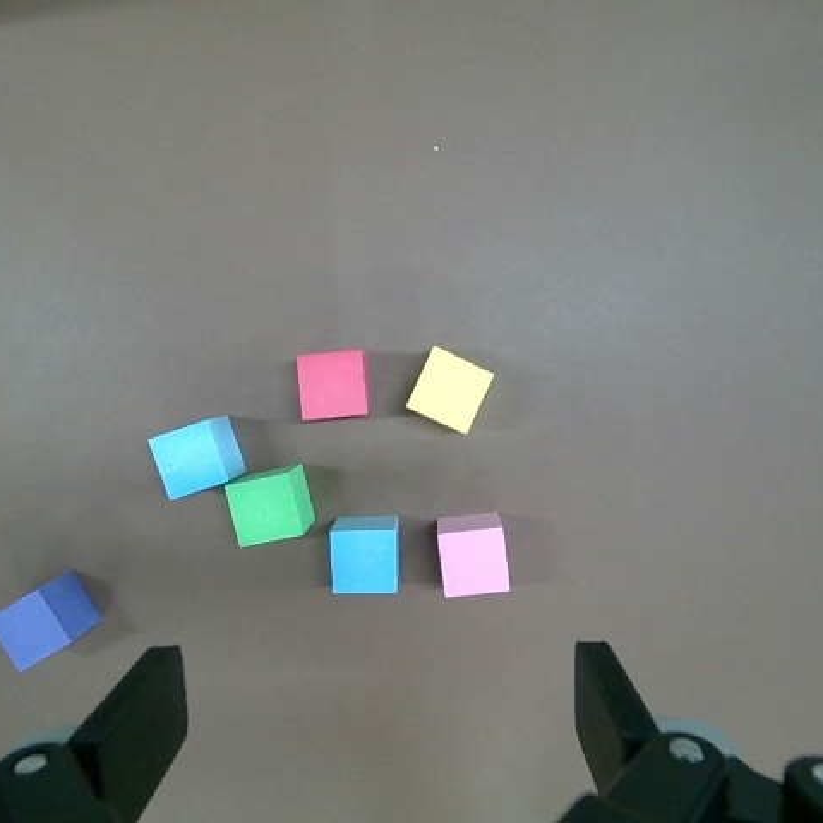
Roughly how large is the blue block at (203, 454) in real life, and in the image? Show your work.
True span ≈ 7.6 cm
Endpoints: (158, 470), (237, 444)
Span in the image = √((237 − 158)² + (470 − 444)²) = 83 px
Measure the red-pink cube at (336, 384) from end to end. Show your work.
True span ≈ 6.1 cm
Endpoints: (299, 388), (365, 382)
Span in the image = √((365 − 299)² + (388 − 382)²) = 66 px
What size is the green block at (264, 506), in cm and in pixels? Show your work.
True span ≈ 7.2 cm
Endpoints: (232, 514), (309, 497)
Span in the image = √((309 − 232)² + (514 − 497)²) = 79 px
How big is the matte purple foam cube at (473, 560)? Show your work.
True span ≈ 7.2 cm
Endpoints: (468, 516), (477, 593)
Span in the image = √((477 − 468)² + (593 − 516)²) = 78 px
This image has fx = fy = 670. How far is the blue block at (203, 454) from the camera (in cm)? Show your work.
Distance = focal length × true span / span in the image = 670 × 7.6 / 83 = 61.3 cm
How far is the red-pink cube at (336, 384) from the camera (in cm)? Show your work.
Distance = focal length × true span / span in the image = 670 × 6.1 / 66 = 61.9 cm
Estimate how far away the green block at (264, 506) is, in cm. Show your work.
Distance = focal length × true span / span in the image = 670 × 7.2 / 79 = 61.1 cm
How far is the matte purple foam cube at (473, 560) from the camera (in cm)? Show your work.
Distance = focal length × true span / span in the image = 670 × 7.2 / 78 = 61.8 cm
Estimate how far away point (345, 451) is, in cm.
66.5
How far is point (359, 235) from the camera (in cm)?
64.7
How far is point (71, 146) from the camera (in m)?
0.650
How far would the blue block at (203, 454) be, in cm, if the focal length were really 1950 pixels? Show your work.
Distance = focal length × true span / span in the image = 1950 × 7.6 / 83 = 178.6 cm
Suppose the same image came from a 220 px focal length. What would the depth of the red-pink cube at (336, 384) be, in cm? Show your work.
Distance = focal length × true span / span in the image = 220 × 6.1 / 66 = 20.3 cm
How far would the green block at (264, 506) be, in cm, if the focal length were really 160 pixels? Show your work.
Distance = focal length × true span / span in the image = 160 × 7.2 / 79 = 14.6 cm
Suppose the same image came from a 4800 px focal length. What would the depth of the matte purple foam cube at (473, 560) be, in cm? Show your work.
Distance = focal length × true span / span in the image = 4800 × 7.2 / 78 = 443.1 cm
